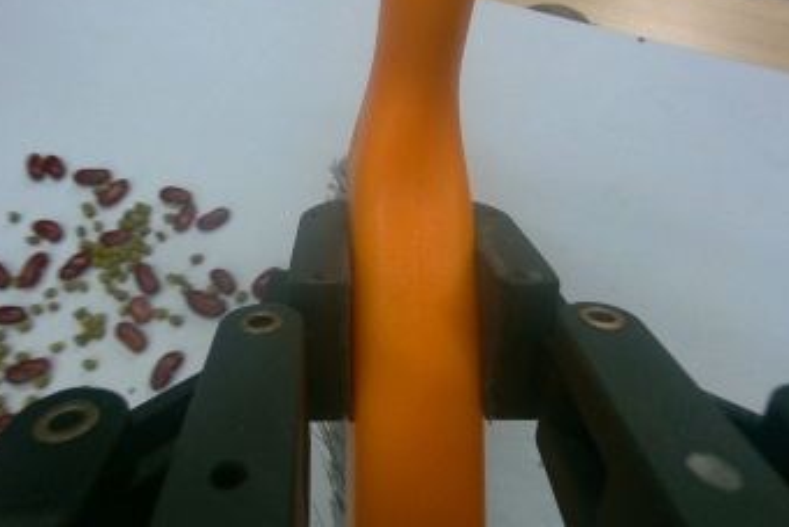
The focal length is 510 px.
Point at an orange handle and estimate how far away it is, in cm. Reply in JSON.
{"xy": [416, 428], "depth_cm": 7.5}
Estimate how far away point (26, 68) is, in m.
0.284
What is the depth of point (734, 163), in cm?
23.6
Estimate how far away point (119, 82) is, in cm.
27.6
